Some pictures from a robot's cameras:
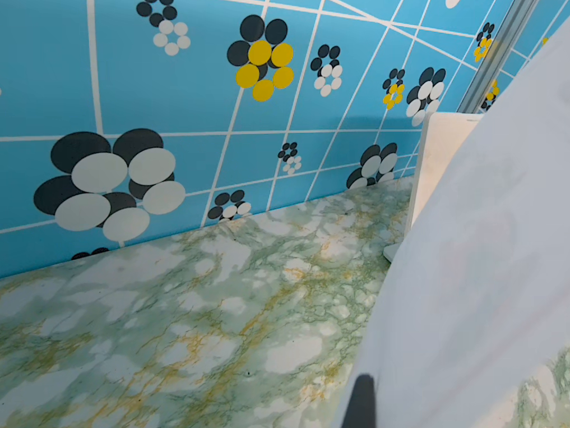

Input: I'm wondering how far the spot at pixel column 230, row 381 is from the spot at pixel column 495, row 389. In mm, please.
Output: 470
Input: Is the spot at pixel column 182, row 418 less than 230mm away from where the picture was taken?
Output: No
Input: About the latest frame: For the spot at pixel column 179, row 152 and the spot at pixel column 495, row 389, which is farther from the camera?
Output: spot at pixel column 179, row 152
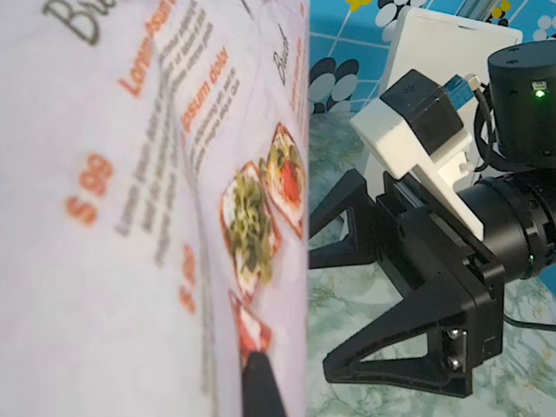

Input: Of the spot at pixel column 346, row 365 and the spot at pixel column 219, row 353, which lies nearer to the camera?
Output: spot at pixel column 219, row 353
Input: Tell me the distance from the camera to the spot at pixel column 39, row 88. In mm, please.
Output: 67
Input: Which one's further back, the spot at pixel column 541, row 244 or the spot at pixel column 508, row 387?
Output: spot at pixel column 508, row 387
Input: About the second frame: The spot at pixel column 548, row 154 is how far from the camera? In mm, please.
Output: 328
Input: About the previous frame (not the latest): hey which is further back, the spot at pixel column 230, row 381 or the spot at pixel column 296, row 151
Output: spot at pixel column 296, row 151
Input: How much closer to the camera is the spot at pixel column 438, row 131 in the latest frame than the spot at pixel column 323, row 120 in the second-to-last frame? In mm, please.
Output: 356
